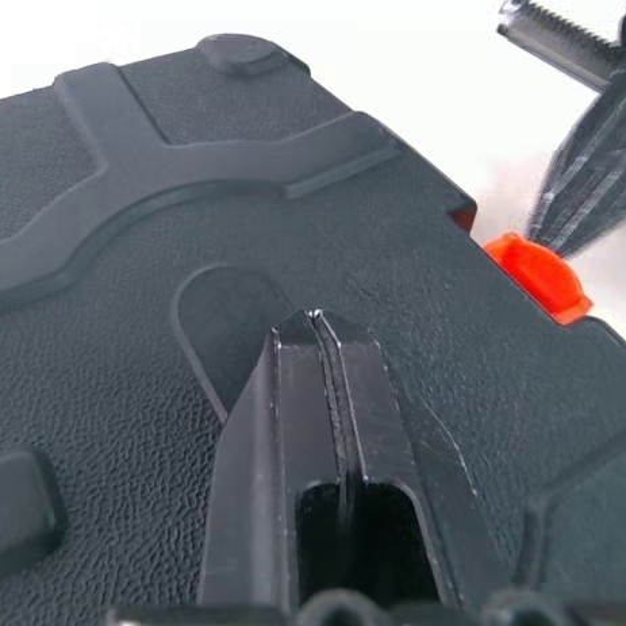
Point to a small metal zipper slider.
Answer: The camera can't see the small metal zipper slider from here.
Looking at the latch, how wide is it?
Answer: Probably around 1.2cm.
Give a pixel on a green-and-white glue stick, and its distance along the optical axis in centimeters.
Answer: I can't see the green-and-white glue stick here.
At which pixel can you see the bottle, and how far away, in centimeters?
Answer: No bottle in view, so I can't say.
